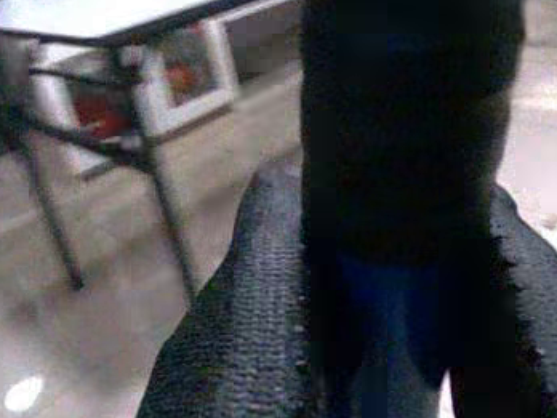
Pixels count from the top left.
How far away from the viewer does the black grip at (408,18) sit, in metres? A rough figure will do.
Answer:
Approximately 0.06 metres.
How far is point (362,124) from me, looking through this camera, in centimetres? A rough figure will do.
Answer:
Looks like 6 centimetres.
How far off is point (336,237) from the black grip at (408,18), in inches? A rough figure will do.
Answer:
It comes to 1 inch.
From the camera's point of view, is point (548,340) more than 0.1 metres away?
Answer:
no
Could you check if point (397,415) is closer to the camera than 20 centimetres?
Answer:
yes
